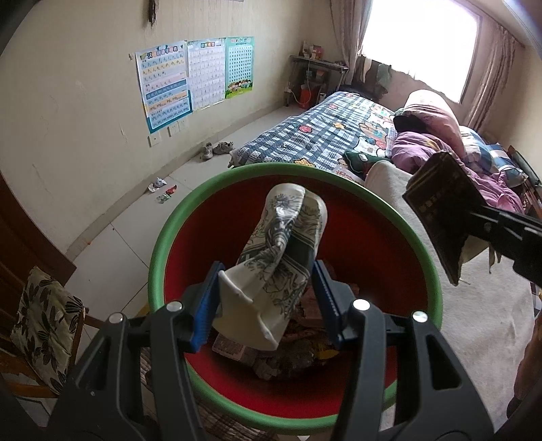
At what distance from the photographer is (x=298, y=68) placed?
221.0cm

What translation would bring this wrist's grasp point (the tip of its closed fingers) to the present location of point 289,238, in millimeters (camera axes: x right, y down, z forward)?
(10, -22, -24)

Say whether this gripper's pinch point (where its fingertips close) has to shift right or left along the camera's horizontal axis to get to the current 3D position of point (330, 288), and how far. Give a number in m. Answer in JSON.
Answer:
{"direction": "right", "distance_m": 0.027}

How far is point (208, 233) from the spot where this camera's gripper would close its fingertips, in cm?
9.3

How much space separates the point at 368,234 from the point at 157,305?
21.1 centimetres

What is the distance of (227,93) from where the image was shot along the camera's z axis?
5.111 ft

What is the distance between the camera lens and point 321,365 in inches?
8.13

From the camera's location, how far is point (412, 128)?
1122mm

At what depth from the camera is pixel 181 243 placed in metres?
0.16

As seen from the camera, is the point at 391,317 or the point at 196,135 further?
the point at 196,135

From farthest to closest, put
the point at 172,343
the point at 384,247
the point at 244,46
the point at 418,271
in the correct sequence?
1. the point at 244,46
2. the point at 384,247
3. the point at 418,271
4. the point at 172,343

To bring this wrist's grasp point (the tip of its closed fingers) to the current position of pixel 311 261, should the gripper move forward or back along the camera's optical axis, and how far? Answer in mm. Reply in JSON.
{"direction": "back", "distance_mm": 29}

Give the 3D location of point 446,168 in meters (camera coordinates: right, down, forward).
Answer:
(0.108, -0.027, 0.092)

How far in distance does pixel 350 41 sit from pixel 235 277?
2823mm

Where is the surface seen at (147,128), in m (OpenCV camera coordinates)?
(-0.791, -0.545, 1.097)

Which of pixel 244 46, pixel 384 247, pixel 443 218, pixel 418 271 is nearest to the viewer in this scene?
pixel 443 218

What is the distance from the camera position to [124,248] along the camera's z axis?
39.47 inches

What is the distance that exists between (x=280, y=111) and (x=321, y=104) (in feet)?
3.40

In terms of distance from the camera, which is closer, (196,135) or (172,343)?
(172,343)

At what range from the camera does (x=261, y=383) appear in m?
0.19

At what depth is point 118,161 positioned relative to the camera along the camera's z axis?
1010mm

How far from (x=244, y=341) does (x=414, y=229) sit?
262mm

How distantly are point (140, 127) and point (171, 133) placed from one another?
0.27 metres

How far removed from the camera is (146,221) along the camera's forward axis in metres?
1.14

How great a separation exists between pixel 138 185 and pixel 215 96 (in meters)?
0.92

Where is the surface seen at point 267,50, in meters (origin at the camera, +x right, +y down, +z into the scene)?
(-0.028, -1.634, 1.626)

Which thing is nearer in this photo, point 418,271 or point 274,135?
point 418,271
